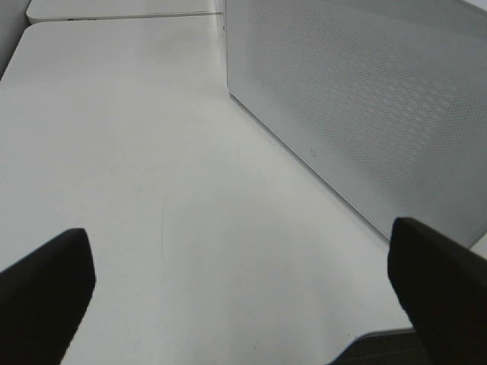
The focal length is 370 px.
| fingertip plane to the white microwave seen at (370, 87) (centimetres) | 21.7 |
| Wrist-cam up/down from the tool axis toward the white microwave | up |
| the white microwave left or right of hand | right |
